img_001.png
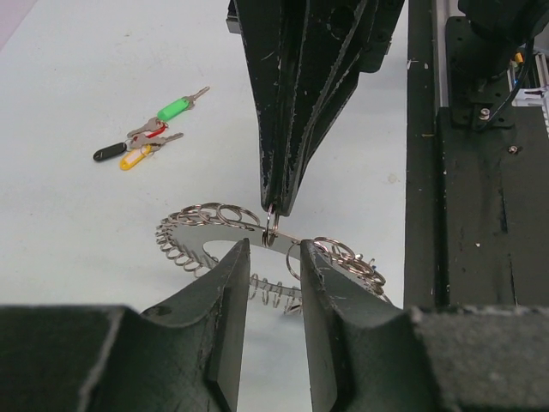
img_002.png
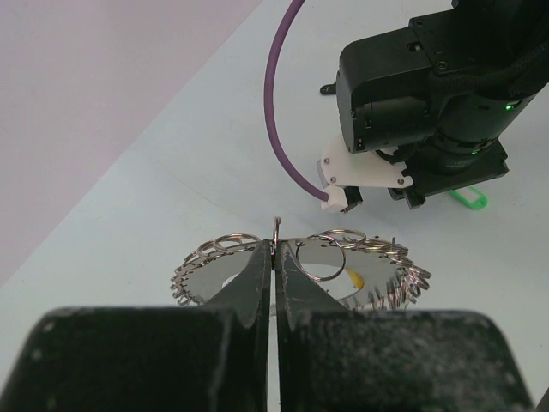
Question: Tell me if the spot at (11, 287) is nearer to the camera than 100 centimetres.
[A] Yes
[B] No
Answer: [A] Yes

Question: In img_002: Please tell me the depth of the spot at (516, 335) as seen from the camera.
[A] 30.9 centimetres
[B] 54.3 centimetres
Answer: [A] 30.9 centimetres

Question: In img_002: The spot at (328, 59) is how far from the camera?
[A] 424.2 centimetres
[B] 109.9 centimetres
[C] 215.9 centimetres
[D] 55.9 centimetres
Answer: [D] 55.9 centimetres

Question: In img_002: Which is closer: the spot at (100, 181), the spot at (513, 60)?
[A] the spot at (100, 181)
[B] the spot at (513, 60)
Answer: [B] the spot at (513, 60)

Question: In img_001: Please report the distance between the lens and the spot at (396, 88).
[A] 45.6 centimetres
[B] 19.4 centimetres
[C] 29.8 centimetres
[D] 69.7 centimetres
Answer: [A] 45.6 centimetres

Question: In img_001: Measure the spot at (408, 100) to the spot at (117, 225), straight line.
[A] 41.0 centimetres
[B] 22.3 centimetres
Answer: [A] 41.0 centimetres

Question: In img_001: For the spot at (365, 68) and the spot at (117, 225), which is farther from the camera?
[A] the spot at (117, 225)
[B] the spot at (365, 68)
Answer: [A] the spot at (117, 225)

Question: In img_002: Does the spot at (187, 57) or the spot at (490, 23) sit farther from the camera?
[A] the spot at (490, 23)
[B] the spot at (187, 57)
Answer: [B] the spot at (187, 57)

